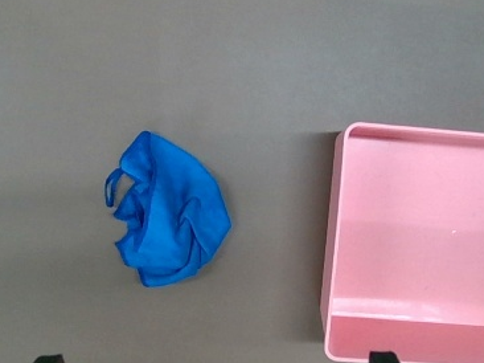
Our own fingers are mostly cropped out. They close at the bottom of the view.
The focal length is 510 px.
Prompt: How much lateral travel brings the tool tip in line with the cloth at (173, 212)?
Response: left 73 millimeters

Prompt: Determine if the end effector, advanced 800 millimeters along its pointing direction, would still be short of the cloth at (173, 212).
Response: no

